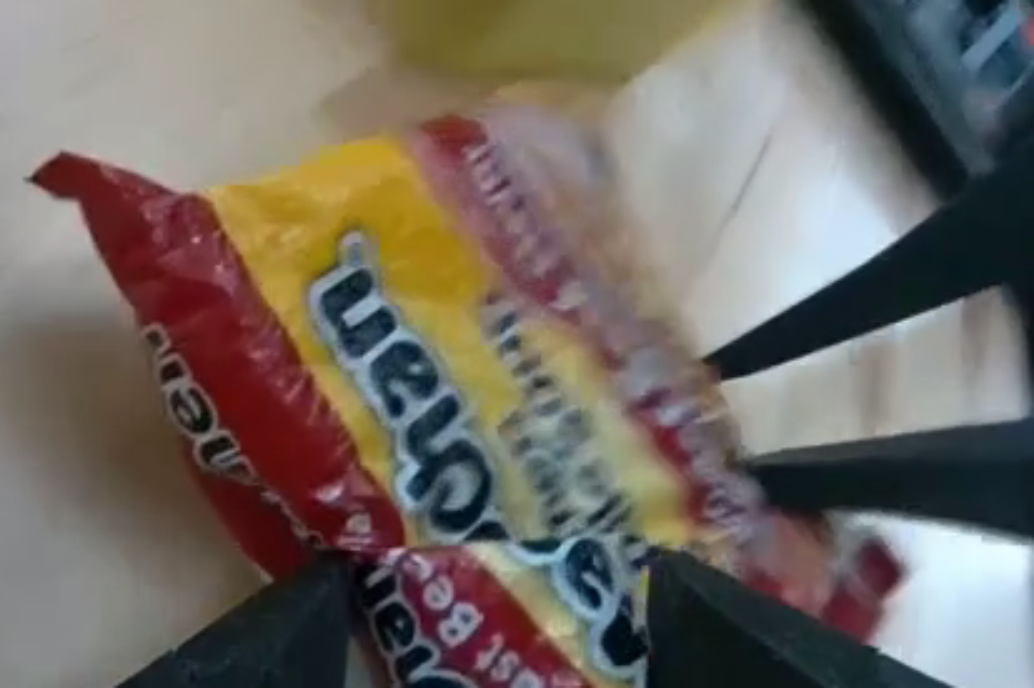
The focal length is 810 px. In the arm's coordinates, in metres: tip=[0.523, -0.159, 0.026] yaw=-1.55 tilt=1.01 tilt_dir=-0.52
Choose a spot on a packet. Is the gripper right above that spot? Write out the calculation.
Packet: pixel (481, 661)
Where the gripper would land: (502, 584)
Error right in the image ≈ -0.003 m
Error up in the image ≈ -0.011 m
Image right, in the arm's axes = (cos(yaw), sin(yaw)) = (cos(-1.55), sin(-1.55)) = (0.021, -1.000)
Image up, in the arm's axes = (-sin(yaw), cos(yaw)) = (1.000, 0.021)
Move = error right * image right + error up * image up = -0.003 * (0.021, -1.000) + (-0.011) * (1.000, 0.021) = (-0.011, 0.003) m
New position = tip + move = (0.523, -0.159) + (-0.011, 0.003) = (0.512, -0.156) m
Distance to move = sqrt((-0.011)^2 + 0.003^2) = 0.011 m
Lined up (within 0.02 m)? 0.011 < 0.02, so yes
